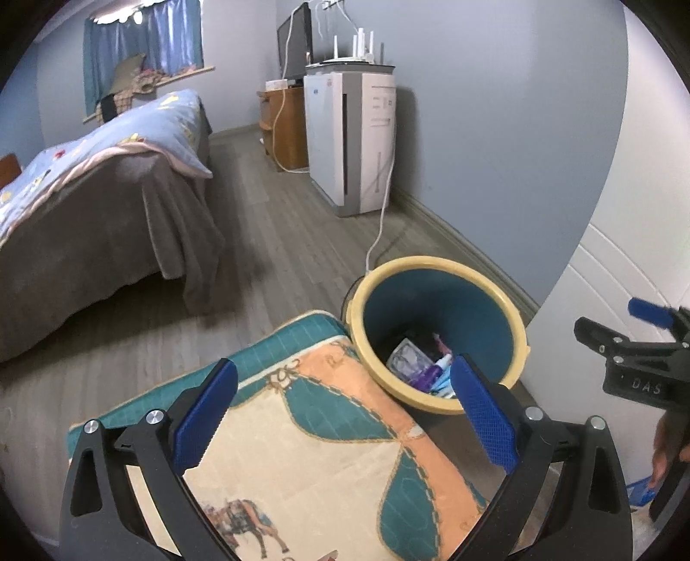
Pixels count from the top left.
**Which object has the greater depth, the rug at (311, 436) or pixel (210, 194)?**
pixel (210, 194)

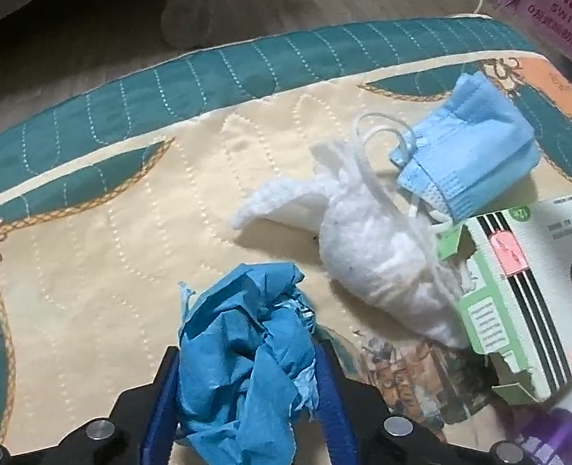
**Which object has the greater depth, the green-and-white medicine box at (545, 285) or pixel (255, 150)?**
pixel (255, 150)

